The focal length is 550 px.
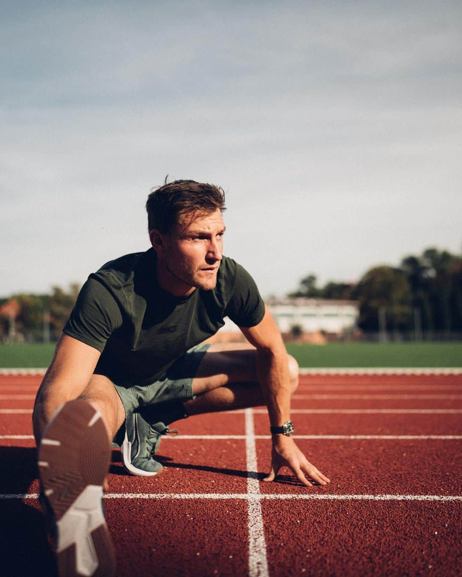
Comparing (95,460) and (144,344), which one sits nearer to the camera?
(95,460)

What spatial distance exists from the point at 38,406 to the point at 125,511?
34.6 inches

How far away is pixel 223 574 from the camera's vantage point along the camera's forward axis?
2.14 m

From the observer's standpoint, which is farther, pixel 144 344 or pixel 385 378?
pixel 385 378

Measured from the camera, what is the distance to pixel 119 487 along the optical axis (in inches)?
131

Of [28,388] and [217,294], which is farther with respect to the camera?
[28,388]

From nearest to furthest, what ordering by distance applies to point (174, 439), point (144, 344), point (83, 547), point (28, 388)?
point (83, 547) → point (144, 344) → point (174, 439) → point (28, 388)

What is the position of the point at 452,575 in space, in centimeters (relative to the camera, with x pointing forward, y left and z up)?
(217, -87, -113)

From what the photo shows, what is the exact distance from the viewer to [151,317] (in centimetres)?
310

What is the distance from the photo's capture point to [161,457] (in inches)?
165

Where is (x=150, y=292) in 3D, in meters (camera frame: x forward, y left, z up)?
(3.05, 0.45, -0.02)

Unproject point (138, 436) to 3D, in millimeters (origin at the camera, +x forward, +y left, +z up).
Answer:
(3598, 606, -969)

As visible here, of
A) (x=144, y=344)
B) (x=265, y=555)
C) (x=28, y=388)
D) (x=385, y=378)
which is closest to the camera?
(x=265, y=555)

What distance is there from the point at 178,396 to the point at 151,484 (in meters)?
0.59

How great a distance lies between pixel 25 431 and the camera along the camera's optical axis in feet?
18.0

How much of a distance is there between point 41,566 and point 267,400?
1690 mm

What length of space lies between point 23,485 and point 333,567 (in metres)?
2.06

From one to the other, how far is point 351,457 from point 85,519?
2.75m

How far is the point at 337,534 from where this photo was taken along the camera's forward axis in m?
2.58

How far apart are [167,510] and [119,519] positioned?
0.89 feet

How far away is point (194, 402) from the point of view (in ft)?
12.6

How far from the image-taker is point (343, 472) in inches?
146

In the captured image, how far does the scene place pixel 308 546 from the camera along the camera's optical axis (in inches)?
95.7
